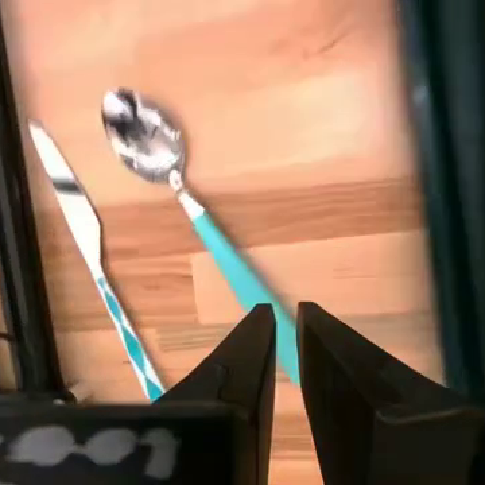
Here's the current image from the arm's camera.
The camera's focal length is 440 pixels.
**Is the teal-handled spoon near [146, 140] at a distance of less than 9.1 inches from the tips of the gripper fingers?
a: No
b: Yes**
b: Yes

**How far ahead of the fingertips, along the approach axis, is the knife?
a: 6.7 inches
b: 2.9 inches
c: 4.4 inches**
a: 6.7 inches

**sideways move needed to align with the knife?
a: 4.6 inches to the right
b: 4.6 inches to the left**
b: 4.6 inches to the left

